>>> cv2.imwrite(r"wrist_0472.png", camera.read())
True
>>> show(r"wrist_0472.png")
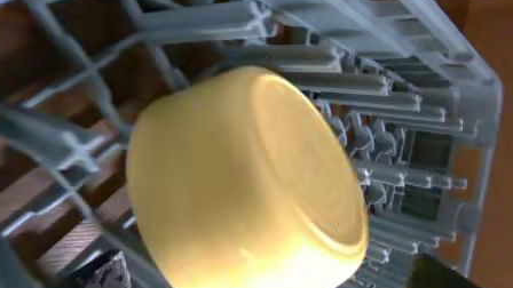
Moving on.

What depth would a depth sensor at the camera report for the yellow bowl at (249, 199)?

12.7 cm

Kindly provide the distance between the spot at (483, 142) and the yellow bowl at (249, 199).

37.0 cm

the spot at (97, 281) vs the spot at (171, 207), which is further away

The spot at (171, 207)

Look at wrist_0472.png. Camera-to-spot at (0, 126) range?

15.0 cm

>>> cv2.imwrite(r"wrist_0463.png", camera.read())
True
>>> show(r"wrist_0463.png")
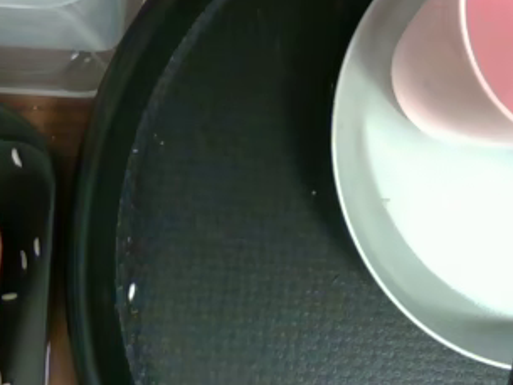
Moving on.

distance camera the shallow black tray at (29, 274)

21.9 cm

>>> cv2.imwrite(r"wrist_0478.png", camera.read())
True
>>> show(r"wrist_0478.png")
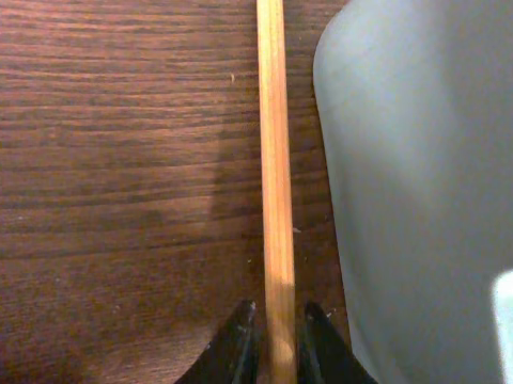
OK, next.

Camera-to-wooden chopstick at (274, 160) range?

9.7 cm

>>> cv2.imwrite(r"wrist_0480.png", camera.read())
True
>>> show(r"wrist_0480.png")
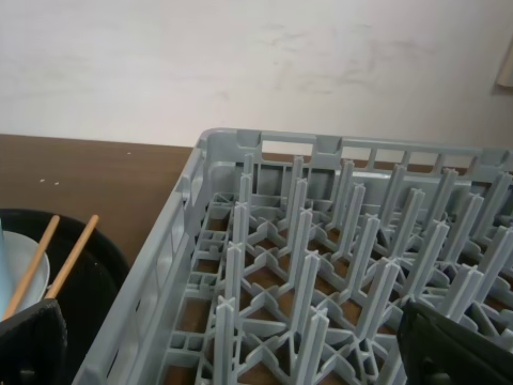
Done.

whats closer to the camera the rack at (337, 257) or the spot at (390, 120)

The rack at (337, 257)

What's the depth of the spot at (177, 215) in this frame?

26.3 cm

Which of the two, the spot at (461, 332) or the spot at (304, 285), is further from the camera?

The spot at (304, 285)

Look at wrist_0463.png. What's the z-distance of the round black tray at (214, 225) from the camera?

22.8 cm

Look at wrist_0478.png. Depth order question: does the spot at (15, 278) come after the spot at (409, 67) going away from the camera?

Yep

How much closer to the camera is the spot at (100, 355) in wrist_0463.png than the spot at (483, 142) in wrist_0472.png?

19.2 cm

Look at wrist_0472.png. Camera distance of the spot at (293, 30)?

26.6 cm

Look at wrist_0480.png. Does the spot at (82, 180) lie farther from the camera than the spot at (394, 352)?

Yep

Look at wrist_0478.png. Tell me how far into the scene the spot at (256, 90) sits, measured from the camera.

11.4 cm

